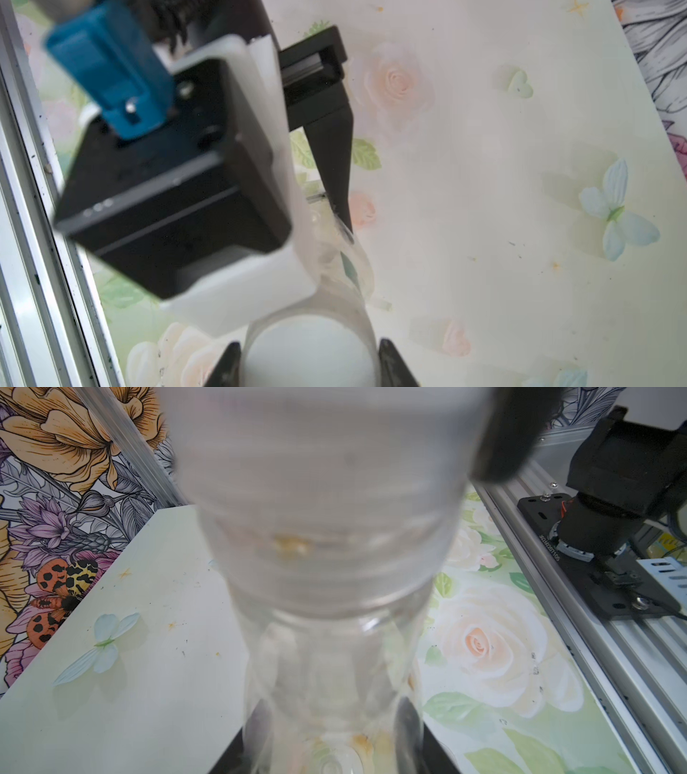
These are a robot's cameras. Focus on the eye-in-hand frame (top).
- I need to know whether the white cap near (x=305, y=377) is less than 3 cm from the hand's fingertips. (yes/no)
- Yes
